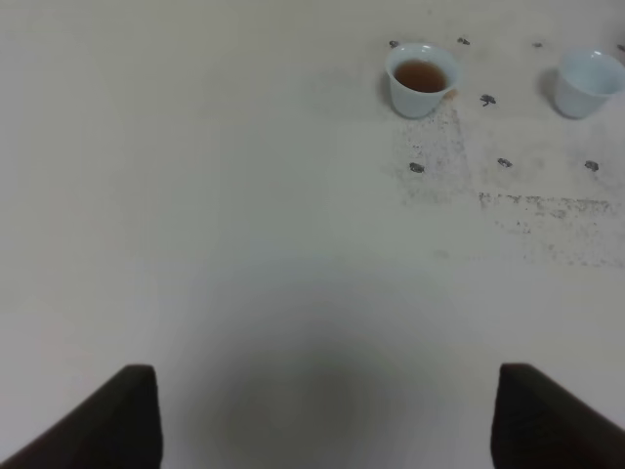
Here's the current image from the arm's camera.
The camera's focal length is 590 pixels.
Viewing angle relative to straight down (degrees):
36°
